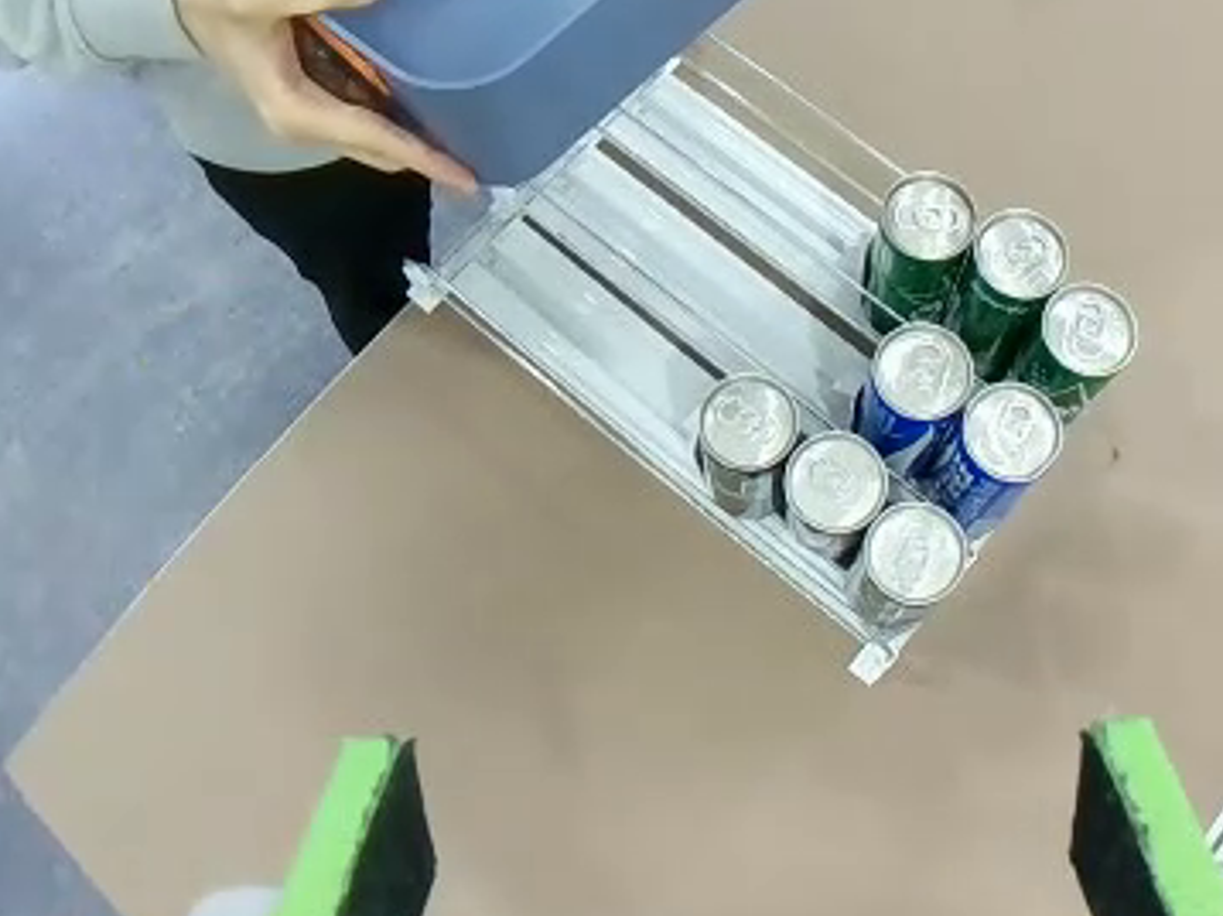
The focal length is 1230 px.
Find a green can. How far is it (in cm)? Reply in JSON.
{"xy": [927, 223], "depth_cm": 64.0}
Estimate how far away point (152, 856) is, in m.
0.65
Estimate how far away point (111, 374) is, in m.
1.69
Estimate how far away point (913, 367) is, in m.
0.61
